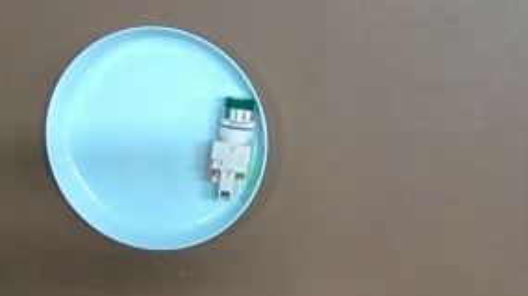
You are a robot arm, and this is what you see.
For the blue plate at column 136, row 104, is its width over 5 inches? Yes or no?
Yes.
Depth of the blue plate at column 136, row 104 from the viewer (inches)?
23.5
